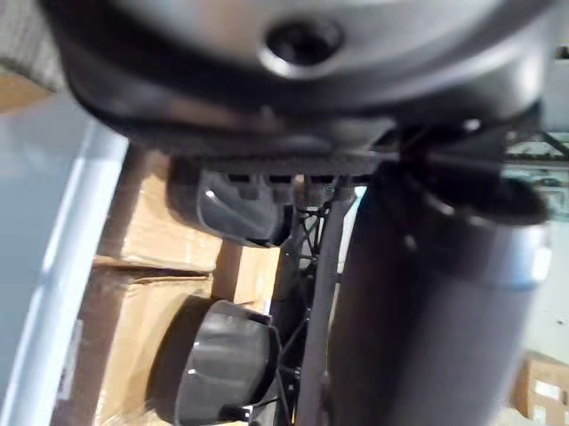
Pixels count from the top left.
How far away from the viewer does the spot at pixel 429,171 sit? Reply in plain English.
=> From the viewpoint of this photo, the spot at pixel 429,171 is 0.051 meters away.
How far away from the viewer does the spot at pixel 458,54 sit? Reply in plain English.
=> From the viewpoint of this photo, the spot at pixel 458,54 is 0.039 meters away.
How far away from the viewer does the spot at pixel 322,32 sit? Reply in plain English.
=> From the viewpoint of this photo, the spot at pixel 322,32 is 0.039 meters away.
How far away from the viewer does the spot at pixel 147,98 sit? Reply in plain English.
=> From the viewpoint of this photo, the spot at pixel 147,98 is 0.047 meters away.
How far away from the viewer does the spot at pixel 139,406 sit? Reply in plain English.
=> From the viewpoint of this photo, the spot at pixel 139,406 is 0.309 meters away.
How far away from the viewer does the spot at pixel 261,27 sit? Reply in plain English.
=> From the viewpoint of this photo, the spot at pixel 261,27 is 0.039 meters away.
